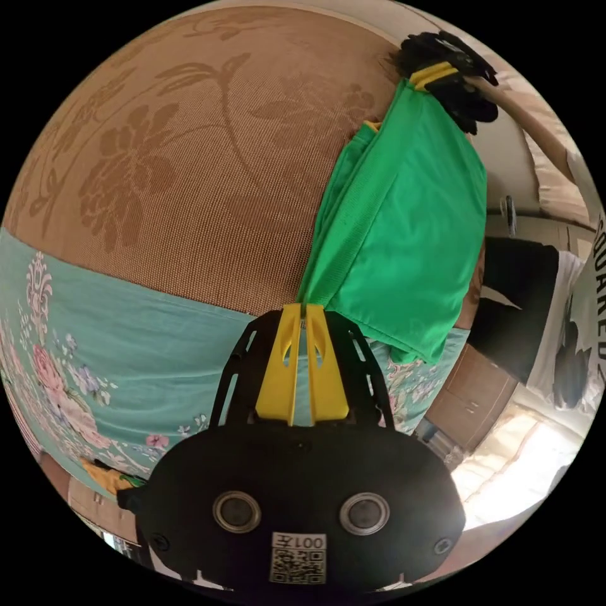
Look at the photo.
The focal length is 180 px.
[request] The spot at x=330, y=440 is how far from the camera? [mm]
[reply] 48
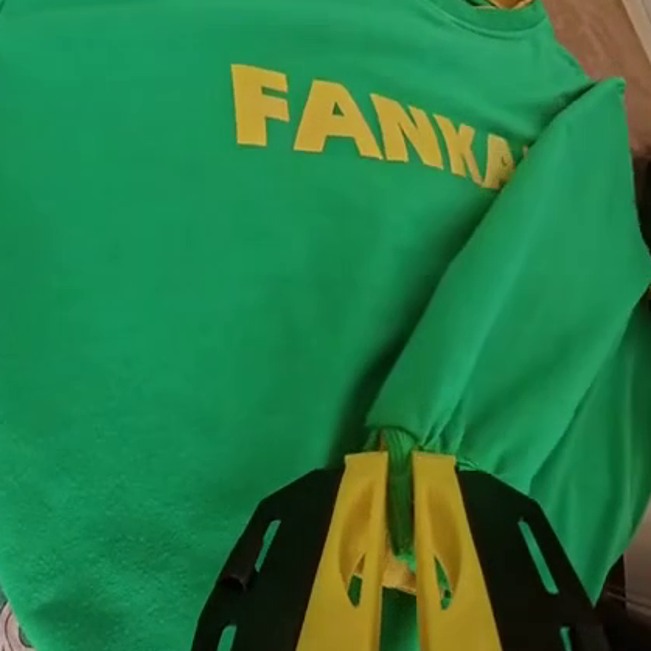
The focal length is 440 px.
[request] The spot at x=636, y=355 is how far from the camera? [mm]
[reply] 392
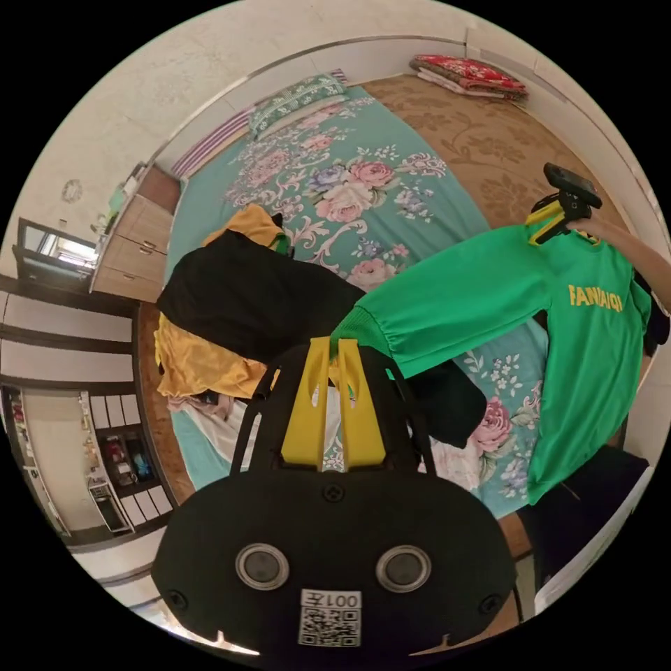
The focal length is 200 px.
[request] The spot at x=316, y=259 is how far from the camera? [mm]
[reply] 483
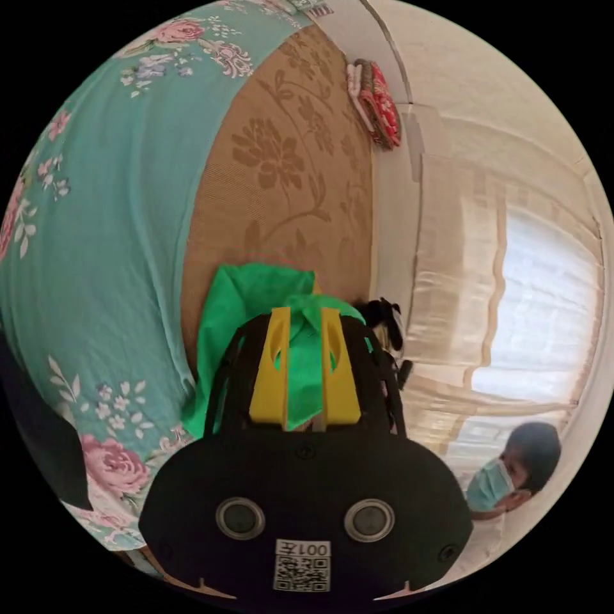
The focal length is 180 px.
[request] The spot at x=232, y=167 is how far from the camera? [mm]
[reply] 211
